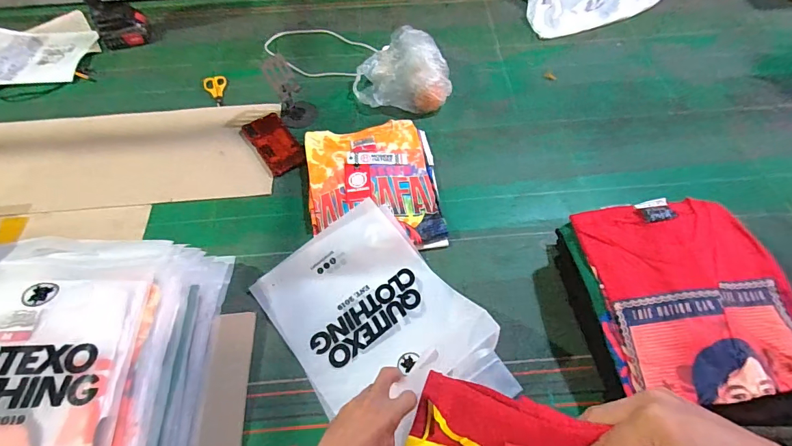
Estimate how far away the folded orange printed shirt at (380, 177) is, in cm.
74.8
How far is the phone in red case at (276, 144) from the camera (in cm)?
82.4
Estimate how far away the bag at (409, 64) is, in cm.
87.4
